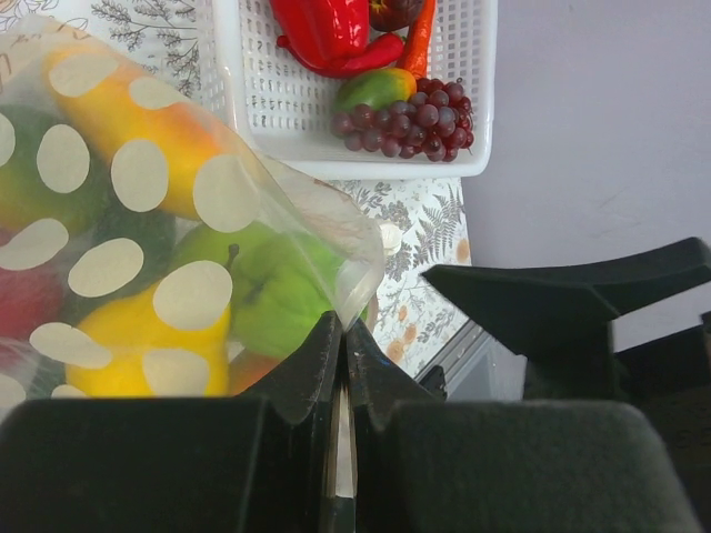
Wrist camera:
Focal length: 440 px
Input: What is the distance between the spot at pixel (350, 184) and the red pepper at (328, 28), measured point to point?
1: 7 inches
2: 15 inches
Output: 1
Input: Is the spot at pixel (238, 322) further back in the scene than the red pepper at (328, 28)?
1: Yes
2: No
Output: 2
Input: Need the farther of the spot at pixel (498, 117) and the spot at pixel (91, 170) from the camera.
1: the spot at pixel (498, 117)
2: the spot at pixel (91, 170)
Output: 1
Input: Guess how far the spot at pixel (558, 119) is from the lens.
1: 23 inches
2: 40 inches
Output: 1
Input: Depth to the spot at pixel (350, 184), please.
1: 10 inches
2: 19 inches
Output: 2
